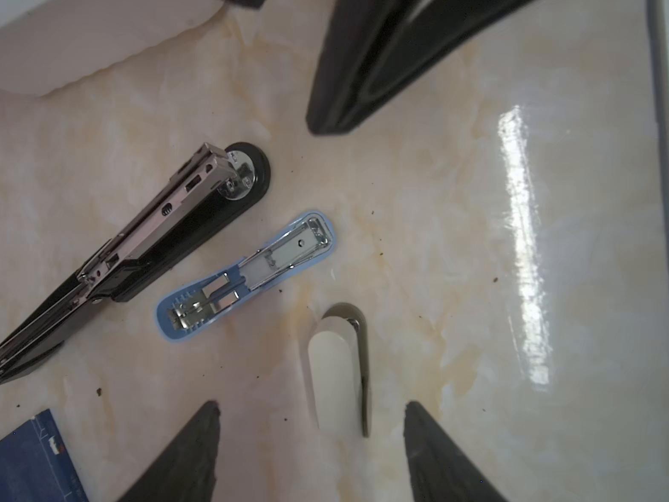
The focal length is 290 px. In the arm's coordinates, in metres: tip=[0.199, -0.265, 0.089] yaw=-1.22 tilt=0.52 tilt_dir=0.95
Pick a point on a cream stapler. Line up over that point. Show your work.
Cream stapler: at (332, 370)
Where the gripper would land: (336, 364)
Error right in the picture ≈ -0.002 m
Error up in the picture ≈ -0.003 m
Picture right, in the arm's axes = (cos(yaw), sin(yaw)) = (cos(-1.22), sin(-1.22)) = (0.344, -0.939)
Picture up, in the arm's axes = (-sin(yaw), cos(yaw)) = (0.939, 0.344)
Move = error right * picture right + error up * picture up = -0.002 * (0.344, -0.939) + (-0.003) * (0.939, 0.344) = (-0.004, 0.001) m
Target = tip + move = (0.199, -0.265) + (-0.004, 0.001) = (0.195, -0.264) m
Length of the move = sqrt((-0.004)^2 + 0.001^2) = 0.004 m
Lined up before the move (within 0.02 m)? 0.004 < 0.02, so yes
